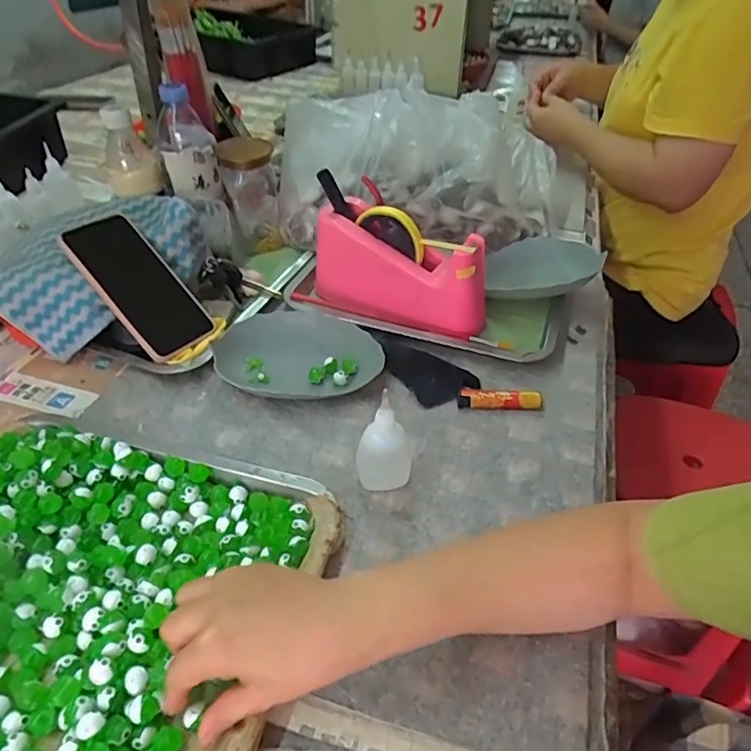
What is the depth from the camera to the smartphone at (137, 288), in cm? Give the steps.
Edge pixels: (84, 224), (188, 349)
True span parallel to the image plane: about 16.5 cm
Apparent span = sqrt((188 - 84)^2 + (349 - 224)^2) = 163 px
Focal length: about 550 px
Depth = focal length * true span / apparent span = 550 * 16.5 / 163 = 55.7 cm
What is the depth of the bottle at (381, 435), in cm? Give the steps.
Edge pixels: (386, 388), (371, 491)
True span parallel to the image plane: about 8.5 cm
Apparent span = sqrt((386 - 371)^2 + (491 - 388)^2) = 104 px
Depth = focal length * true span / apparent span = 550 * 8.5 / 104 = 45.0 cm
